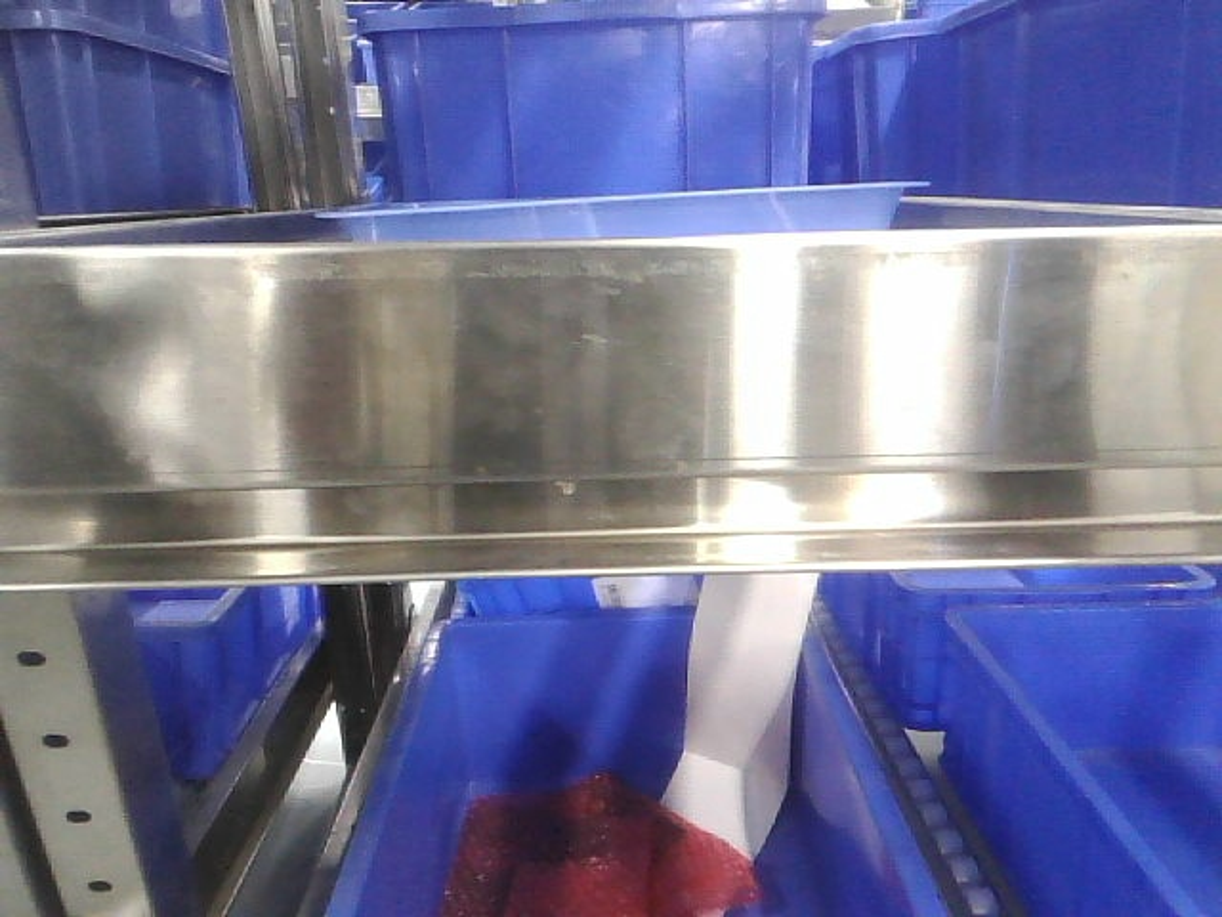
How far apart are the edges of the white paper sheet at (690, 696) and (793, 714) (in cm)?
9.9
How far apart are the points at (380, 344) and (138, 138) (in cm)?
70.6
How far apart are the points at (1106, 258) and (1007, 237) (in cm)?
2.9
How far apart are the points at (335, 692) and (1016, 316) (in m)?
1.146
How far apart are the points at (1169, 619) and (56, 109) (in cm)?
107.6
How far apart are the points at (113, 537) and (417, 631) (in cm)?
93.5
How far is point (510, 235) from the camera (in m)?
0.489
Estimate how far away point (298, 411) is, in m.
0.267
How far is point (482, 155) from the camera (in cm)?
73.9
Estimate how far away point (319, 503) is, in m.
0.305
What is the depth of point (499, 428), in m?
0.270
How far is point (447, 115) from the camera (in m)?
0.735
